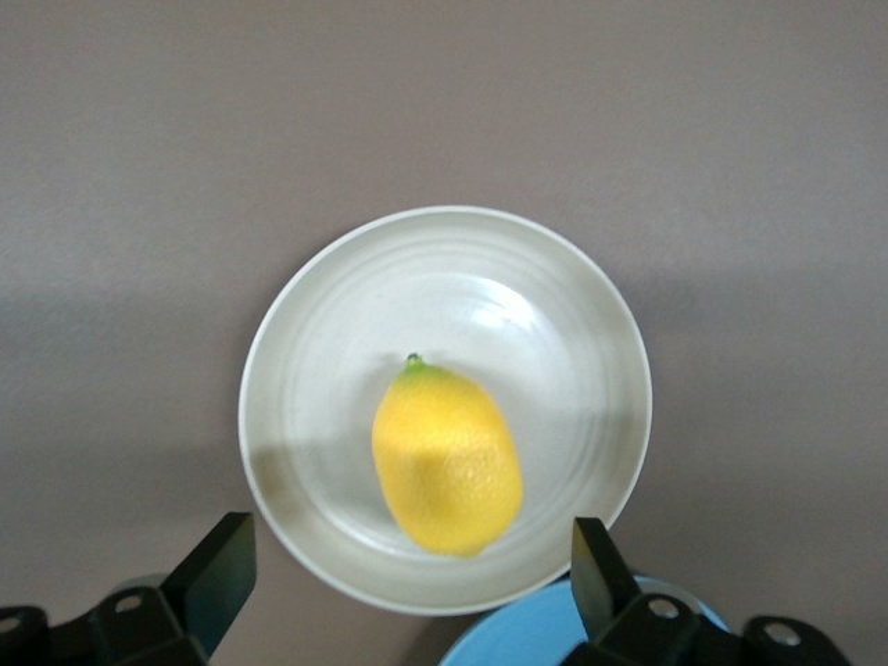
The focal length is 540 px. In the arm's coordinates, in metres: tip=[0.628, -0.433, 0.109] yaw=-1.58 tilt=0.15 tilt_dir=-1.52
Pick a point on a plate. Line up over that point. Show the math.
Plate: pixel (554, 307)
Going straight down, the gripper lands at: (402, 483)
Offset right in the image ≈ 0.077 m
Offset up in the image ≈ 0.069 m
Image right, in the arm's axes = (cos(yaw), sin(yaw)) = (cos(-1.58), sin(-1.58)) = (-0.009, -1.000)
Image up, in the arm's axes = (-sin(yaw), cos(yaw)) = (1.000, -0.009)
Move = offset right · image right + offset up · image up = 0.077 · (-0.009, -1.000) + 0.069 · (1.000, -0.009) = (0.068, -0.078) m
Target = tip + move = (0.628, -0.433) + (0.068, -0.078) = (0.696, -0.511) m
Length of the move = √(0.068² + (-0.078)²) = 0.103 m
Already lined up (within 0.02 m)? 0.103 ≥ 0.02, so no
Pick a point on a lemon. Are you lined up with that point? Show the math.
Lemon: pixel (447, 458)
Going straight down, the gripper lands at: (402, 483)
Offset right in the image ≈ 0.017 m
Offset up in the image ≈ 0.010 m
Image right, in the arm's axes = (cos(yaw), sin(yaw)) = (cos(-1.58), sin(-1.58)) = (-0.009, -1.000)
Image up, in the arm's axes = (-sin(yaw), cos(yaw)) = (1.000, -0.009)
Move = offset right · image right + offset up · image up = 0.017 · (-0.009, -1.000) + 0.010 · (1.000, -0.009) = (0.010, -0.017) m
Target = tip + move = (0.628, -0.433) + (0.010, -0.017) = (0.638, -0.450) m
Length of the move = √(0.010² + (-0.017)²) = 0.01972 m
Lined up (within 0.02 m)? 0.01972 < 0.02, so yes
